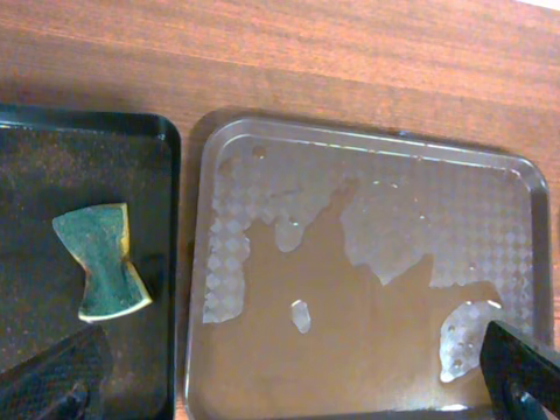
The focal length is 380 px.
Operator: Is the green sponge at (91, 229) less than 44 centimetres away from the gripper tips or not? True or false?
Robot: True.
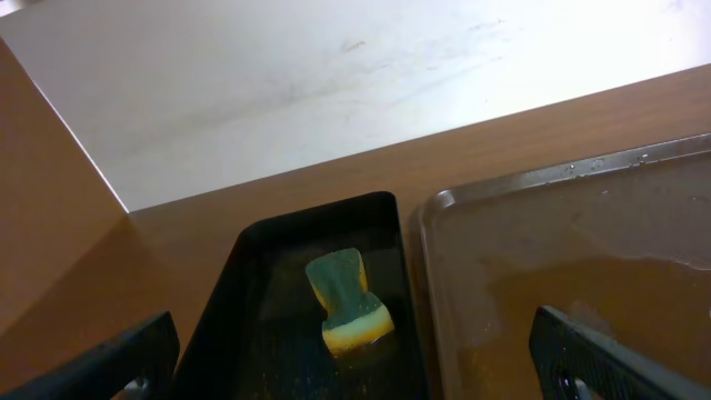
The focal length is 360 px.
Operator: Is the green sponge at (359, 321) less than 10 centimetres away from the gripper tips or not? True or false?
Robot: False.
